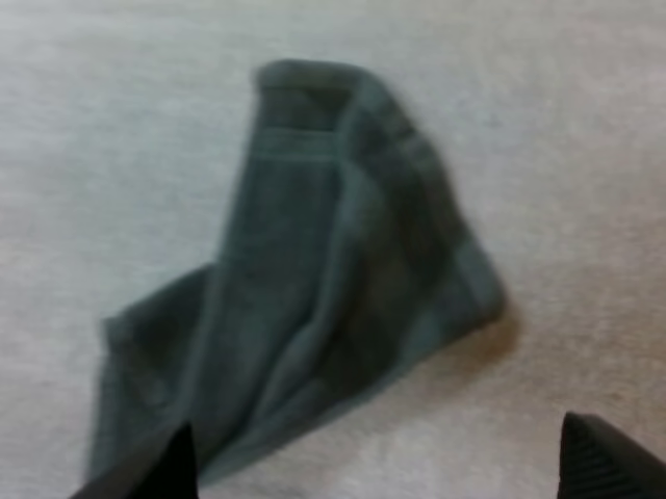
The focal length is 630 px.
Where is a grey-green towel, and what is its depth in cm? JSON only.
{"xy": [348, 270], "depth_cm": 37.9}
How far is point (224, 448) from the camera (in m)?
0.380
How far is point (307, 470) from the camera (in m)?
0.380
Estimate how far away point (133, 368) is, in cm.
40.2
